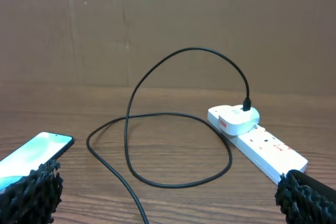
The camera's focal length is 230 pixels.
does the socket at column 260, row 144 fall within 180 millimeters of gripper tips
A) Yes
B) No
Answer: B)
